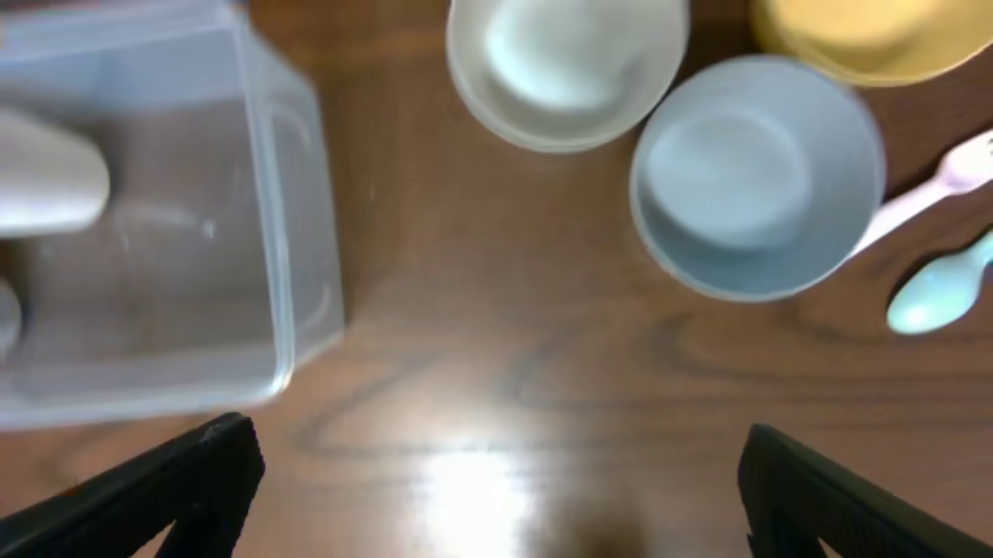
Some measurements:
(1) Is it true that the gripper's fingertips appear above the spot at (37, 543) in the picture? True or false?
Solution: True.
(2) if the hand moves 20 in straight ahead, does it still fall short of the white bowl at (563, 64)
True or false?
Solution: False
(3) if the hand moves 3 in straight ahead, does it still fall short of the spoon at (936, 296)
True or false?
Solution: True
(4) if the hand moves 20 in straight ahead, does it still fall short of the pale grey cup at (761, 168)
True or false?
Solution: False
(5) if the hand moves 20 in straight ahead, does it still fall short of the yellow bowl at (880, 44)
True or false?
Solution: False
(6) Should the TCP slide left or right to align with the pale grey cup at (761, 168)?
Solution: Right, judging by the image.
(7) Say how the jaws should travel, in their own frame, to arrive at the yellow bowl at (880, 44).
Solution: It's 8.5 in right, 2.9 in up and 9.4 in forward.
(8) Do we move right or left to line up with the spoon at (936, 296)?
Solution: Hmm, right.
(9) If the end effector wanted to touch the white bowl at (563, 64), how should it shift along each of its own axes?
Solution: Using the gripper's own axes, the move from the fingertips to the white bowl at (563, 64) is 1.6 in right, 2.5 in up and 9.9 in forward.
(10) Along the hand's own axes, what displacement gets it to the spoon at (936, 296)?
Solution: Measured from the fingertips in the gripper frame, the spoon at (936, 296) lies 9.7 in right, 2.1 in down and 7.0 in forward.
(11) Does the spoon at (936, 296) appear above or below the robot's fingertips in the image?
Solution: The spoon at (936, 296) appears above the robot's fingertips in the image.
